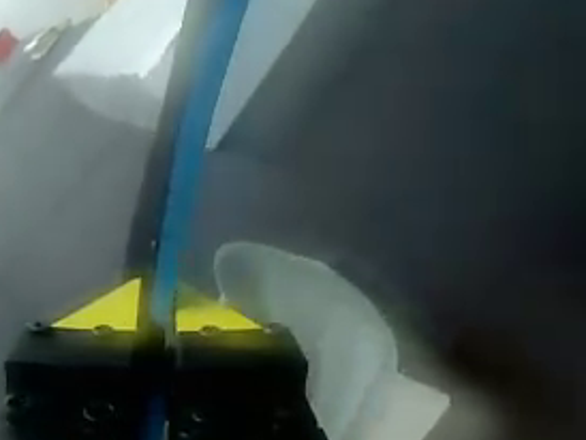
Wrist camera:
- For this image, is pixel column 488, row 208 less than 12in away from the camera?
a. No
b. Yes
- b
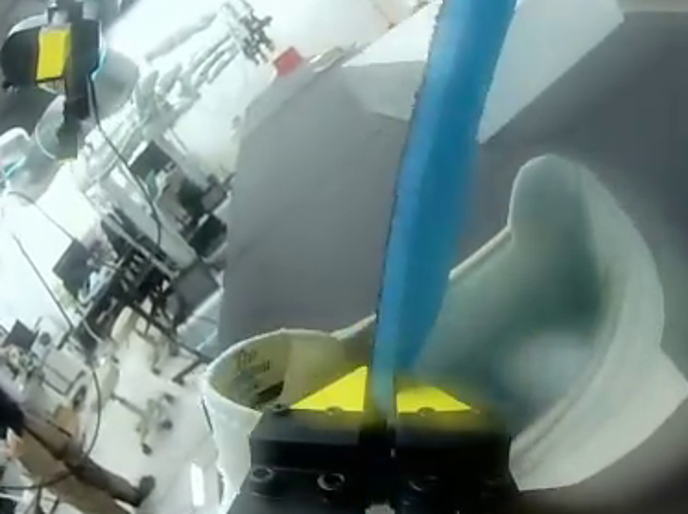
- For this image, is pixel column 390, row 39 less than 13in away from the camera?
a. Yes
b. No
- b
